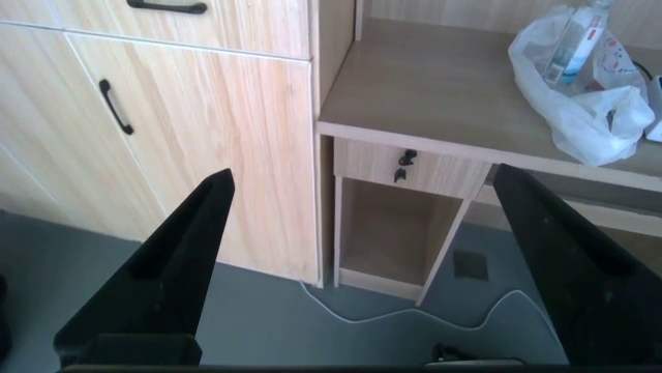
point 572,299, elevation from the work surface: 31.3 cm
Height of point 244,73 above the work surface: 7.6 cm
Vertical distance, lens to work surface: 39.8 cm
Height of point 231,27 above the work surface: 15.0 cm
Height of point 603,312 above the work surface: 32.1 cm
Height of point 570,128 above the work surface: 3.9 cm
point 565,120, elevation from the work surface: 4.4 cm
